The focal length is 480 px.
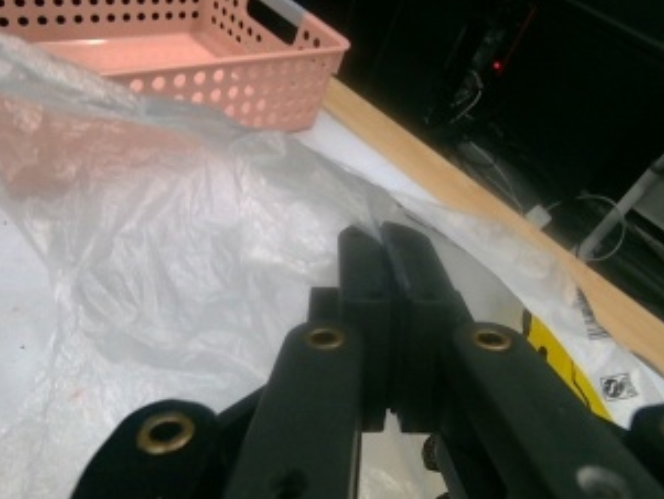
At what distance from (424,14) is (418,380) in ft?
4.954

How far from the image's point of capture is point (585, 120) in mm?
1590

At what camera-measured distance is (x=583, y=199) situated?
1.631 m

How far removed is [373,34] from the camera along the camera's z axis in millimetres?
1425

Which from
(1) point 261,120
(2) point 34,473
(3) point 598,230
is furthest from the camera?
(3) point 598,230

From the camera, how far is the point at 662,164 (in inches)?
53.82

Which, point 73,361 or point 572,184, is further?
point 572,184

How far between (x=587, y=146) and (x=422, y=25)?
700mm

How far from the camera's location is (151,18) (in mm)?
483

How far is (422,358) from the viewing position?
79mm

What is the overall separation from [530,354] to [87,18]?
50.6cm

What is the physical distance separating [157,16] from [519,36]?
5.483 feet

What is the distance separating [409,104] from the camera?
1.608 metres

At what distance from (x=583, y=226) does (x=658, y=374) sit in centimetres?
139.0

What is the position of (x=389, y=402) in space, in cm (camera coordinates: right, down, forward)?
(1.0, 2.7, 8.4)

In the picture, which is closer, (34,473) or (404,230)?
(404,230)

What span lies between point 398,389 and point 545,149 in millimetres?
1885

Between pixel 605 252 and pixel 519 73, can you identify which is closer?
pixel 605 252

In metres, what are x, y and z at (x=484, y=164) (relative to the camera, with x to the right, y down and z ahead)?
(0.605, -0.337, 1.889)

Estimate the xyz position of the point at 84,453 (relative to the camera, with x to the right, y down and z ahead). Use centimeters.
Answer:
(-10.8, 8.9, 21.1)

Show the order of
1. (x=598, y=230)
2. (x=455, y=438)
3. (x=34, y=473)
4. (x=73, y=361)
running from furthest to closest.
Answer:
1. (x=598, y=230)
2. (x=73, y=361)
3. (x=34, y=473)
4. (x=455, y=438)

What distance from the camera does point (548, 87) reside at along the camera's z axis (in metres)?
1.711

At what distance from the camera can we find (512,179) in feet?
6.116
